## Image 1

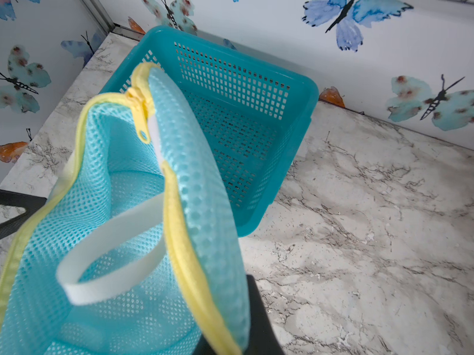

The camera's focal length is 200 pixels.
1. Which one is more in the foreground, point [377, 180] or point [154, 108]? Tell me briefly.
point [154, 108]
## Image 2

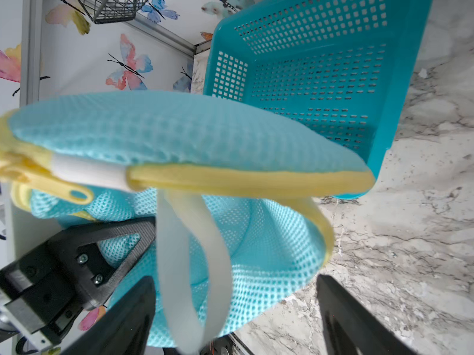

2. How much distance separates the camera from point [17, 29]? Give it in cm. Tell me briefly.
Around 41.5 centimetres.
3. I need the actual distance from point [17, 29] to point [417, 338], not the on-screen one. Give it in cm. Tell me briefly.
About 88.8 centimetres apart.
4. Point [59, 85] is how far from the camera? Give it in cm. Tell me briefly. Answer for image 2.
48.7 centimetres or so.
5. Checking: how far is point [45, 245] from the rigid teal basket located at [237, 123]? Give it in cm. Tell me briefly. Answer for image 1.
Close to 36.6 centimetres.
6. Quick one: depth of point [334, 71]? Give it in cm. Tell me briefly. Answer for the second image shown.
Somewhere near 35.2 centimetres.
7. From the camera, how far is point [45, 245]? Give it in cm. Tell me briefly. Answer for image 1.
About 11.7 centimetres from the camera.
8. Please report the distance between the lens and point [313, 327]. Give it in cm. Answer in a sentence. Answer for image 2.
I'd estimate 36.9 centimetres.
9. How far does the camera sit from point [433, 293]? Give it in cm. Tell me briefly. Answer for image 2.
Roughly 26.6 centimetres.
